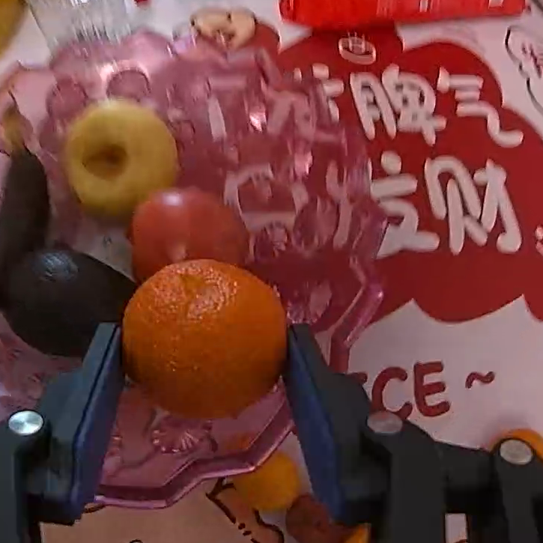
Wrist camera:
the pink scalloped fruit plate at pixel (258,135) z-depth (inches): 10.7
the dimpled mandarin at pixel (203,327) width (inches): 1.6
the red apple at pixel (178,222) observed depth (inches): 8.3
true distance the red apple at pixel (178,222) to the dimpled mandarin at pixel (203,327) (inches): 4.3
